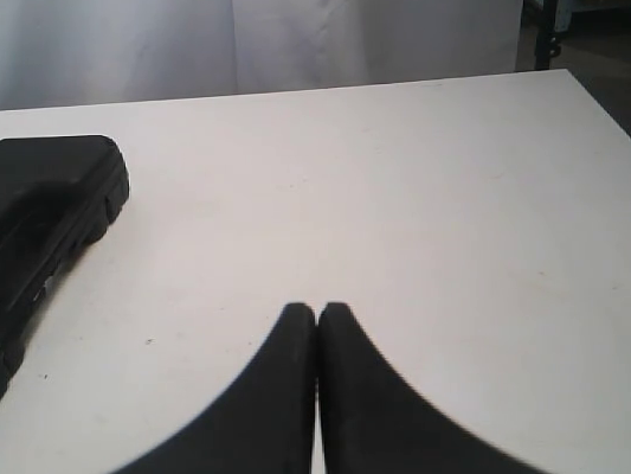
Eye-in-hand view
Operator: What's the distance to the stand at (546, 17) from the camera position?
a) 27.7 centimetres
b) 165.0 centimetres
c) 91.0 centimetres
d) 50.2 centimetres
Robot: c) 91.0 centimetres
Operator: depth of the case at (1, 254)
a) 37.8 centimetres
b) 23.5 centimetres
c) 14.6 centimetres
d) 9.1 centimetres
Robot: a) 37.8 centimetres
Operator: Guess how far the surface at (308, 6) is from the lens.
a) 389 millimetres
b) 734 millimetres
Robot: b) 734 millimetres
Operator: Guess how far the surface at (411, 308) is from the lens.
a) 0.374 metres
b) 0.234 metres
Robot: a) 0.374 metres
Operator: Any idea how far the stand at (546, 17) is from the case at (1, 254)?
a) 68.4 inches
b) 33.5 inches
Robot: b) 33.5 inches
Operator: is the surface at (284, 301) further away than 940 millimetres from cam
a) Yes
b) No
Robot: b) No
